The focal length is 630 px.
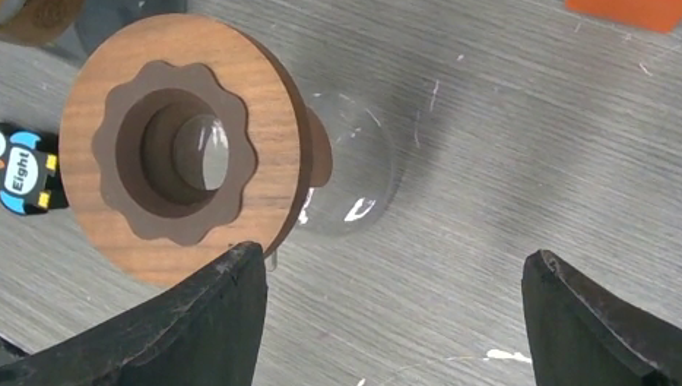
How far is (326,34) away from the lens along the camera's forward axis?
368mm

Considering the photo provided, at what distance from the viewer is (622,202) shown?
31.4 cm

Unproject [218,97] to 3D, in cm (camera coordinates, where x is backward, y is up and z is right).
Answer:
(-22.7, 3.4, -4.2)

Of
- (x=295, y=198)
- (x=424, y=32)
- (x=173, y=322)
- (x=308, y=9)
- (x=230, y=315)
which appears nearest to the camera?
(x=173, y=322)

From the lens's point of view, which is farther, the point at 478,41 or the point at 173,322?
the point at 478,41

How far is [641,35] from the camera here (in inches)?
12.06

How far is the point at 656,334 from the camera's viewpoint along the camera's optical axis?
0.087 meters

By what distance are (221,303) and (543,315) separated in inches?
2.45

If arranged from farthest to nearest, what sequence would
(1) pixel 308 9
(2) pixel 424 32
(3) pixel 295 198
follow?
(1) pixel 308 9 > (2) pixel 424 32 > (3) pixel 295 198

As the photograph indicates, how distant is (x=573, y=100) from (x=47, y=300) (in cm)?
36.5

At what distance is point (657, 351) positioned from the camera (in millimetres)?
80

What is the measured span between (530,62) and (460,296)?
13.3 cm

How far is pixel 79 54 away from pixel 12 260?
151 millimetres

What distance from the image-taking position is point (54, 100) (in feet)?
1.441

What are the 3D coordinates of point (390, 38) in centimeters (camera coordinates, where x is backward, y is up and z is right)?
(-35.4, 8.7, 2.9)

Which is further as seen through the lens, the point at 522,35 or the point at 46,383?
the point at 522,35

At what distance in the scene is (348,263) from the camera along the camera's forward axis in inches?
14.57

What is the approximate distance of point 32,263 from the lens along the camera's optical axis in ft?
1.485

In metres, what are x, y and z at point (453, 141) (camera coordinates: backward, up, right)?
(-0.344, 0.029, 0.063)

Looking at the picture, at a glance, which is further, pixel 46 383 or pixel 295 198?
pixel 295 198

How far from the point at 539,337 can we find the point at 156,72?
169 mm

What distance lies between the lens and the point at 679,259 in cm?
30.5

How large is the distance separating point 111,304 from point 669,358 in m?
0.406
